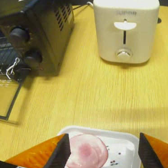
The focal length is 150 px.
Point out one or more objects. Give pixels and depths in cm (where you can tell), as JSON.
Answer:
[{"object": "toaster oven", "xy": [14, 31], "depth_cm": 21.2}, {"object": "pink food", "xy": [87, 153]}, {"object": "desk", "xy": [95, 92], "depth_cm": 29.5}]

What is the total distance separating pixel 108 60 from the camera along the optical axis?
1.052 feet

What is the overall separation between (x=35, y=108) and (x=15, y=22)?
0.198m

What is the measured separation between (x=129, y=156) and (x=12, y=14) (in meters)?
0.332

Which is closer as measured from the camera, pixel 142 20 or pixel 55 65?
pixel 142 20

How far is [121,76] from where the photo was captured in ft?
1.008

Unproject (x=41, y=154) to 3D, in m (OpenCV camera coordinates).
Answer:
(-0.037, 0.066, 0.102)

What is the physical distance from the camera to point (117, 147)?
220 millimetres

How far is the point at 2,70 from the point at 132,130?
0.343 meters

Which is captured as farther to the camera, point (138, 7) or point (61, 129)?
point (61, 129)

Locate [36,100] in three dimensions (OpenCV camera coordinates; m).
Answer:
(-0.107, 0.042, 0.308)

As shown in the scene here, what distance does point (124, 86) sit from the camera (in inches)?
11.49

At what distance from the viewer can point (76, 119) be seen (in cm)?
26.8

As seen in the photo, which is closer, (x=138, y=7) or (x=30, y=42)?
(x=138, y=7)

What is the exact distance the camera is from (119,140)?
0.746 ft

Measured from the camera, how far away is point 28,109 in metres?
0.297

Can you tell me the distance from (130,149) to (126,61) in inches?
8.17

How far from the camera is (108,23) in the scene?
0.745ft
